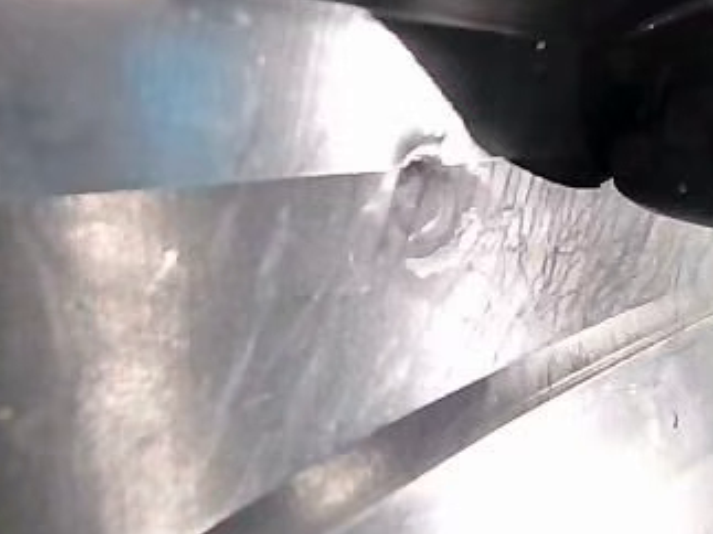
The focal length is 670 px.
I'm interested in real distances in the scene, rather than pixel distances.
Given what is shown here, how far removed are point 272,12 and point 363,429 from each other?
5.3 cm

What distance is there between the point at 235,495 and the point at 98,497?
0.015 metres

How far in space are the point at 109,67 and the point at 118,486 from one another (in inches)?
1.64

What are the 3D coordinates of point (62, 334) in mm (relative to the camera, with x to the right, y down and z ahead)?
(-27, 6, 68)

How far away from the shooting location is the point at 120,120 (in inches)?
2.74

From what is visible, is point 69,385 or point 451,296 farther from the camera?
point 451,296

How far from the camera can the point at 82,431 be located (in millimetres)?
70

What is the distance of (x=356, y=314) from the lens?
8.8 cm

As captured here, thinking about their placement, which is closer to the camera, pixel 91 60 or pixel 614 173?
pixel 91 60

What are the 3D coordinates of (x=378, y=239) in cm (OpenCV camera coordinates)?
(0.3, -0.4, 8.8)

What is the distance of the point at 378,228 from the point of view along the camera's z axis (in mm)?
88

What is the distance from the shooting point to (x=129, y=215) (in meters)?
0.070

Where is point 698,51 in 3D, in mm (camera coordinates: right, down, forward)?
(51, -33, 94)

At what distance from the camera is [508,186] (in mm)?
99

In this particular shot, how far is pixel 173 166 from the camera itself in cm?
7.2

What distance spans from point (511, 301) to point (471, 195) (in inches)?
0.71

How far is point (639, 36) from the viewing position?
97 millimetres

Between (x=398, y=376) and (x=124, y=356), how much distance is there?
36mm

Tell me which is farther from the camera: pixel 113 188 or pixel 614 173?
pixel 614 173

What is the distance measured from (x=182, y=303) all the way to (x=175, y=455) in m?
0.016

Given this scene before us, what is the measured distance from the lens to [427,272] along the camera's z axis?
93mm
